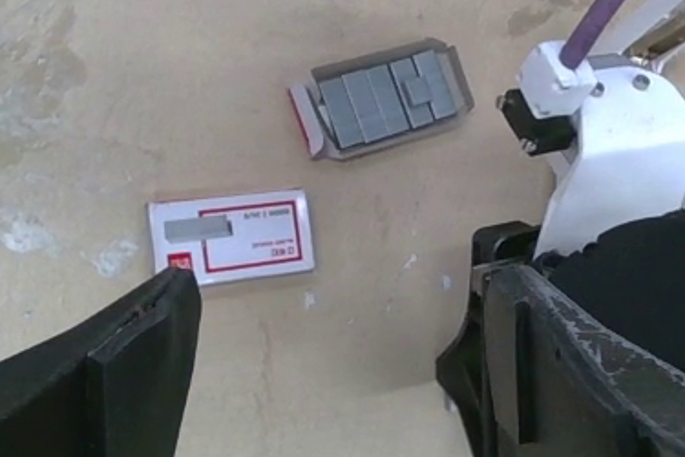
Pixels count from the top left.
**What gripper opening do I need for the red-and-white box near [229, 236]? Answer in a sentence.**
I'd estimate 36 millimeters.

**How long do you think the red-and-white box near [229, 236] is? Tell me briefly.**
68 millimeters.

